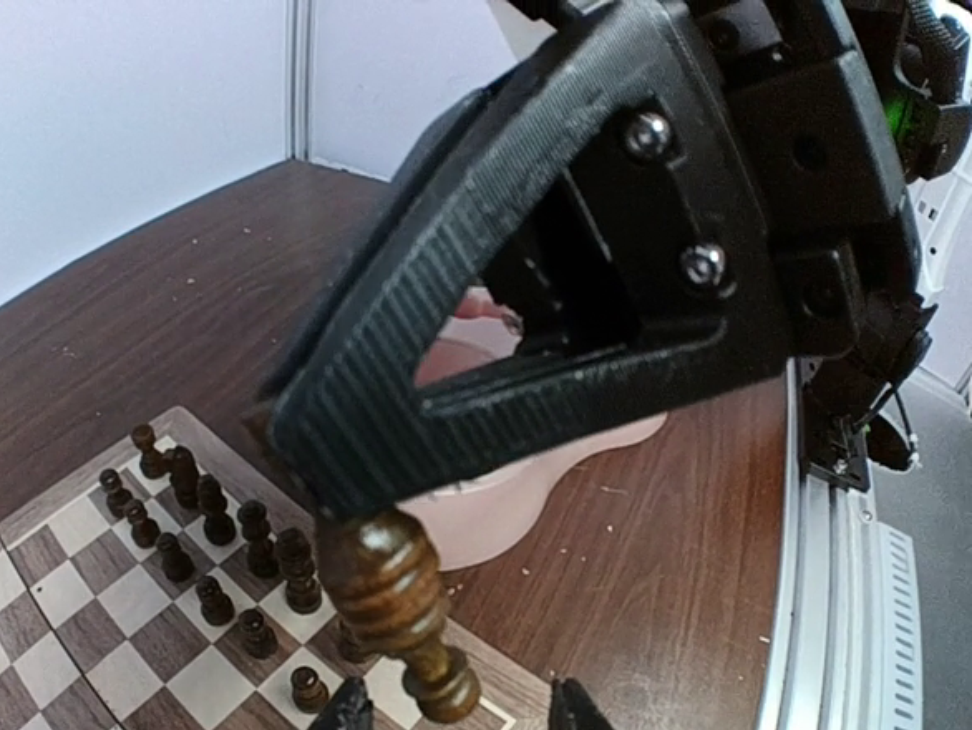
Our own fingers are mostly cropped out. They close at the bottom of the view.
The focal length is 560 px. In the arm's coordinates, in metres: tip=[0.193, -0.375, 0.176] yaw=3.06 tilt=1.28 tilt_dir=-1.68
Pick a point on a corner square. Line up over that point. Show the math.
Corner square: at (163, 729)
Spot straight below the gripper: (462, 703)
Offset right in the image ≈ -0.112 m
Offset up in the image ≈ 0.017 m, after correcting for the viewing angle (in raw pixels, the point is below the landing spot)
Image right, in the arm's axes = (cos(yaw), sin(yaw)) = (cos(3.06), sin(3.06)) = (-0.997, 0.082)
Image up, in the arm's axes = (-sin(yaw), cos(yaw)) = (-0.082, -0.997)
Move = offset right × image right + offset up × image up = -0.112 × (-0.997, 0.082) + 0.017 × (-0.082, -0.997) = (0.110, -0.026) m
Target = tip + move = (0.193, -0.375) + (0.110, -0.026) = (0.303, -0.401) m
Distance to move = √(0.110² + (-0.026)²) = 0.113 m
Already lined up (within 0.02 m)? 0.113 ≥ 0.02, so no
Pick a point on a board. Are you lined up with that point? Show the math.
Board: at (203, 720)
Spot straight below the gripper: (462, 703)
Offset right in the image ≈ -0.095 m
Offset up in the image ≈ 0.025 m, after correcting for the viewing angle (in raw pixels, the point is below the landing spot)
Image right, in the arm's axes = (cos(yaw), sin(yaw)) = (cos(3.06), sin(3.06)) = (-0.997, 0.082)
Image up, in the arm's axes = (-sin(yaw), cos(yaw)) = (-0.082, -0.997)
Move = offset right × image right + offset up × image up = -0.095 × (-0.997, 0.082) + 0.025 × (-0.082, -0.997) = (0.093, -0.033) m
Target = tip + move = (0.193, -0.375) + (0.093, -0.033) = (0.286, -0.408) m
Distance to move = √(0.093² + (-0.033)²) = 0.099 m
Lined up (within 0.02 m)? 0.099 ≥ 0.02, so no
